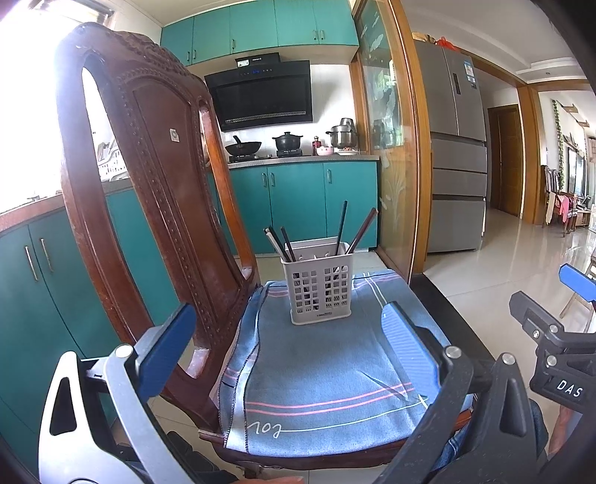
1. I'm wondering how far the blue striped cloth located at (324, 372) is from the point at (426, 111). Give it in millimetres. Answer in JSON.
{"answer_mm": 1449}
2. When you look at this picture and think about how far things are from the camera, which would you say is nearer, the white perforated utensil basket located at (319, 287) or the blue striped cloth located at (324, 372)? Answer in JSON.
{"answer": "blue striped cloth"}
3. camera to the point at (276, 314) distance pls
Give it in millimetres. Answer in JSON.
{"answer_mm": 506}
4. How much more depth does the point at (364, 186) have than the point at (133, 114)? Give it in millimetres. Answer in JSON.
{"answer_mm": 1454}
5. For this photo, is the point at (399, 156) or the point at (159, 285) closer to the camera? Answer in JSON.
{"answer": "point at (159, 285)"}
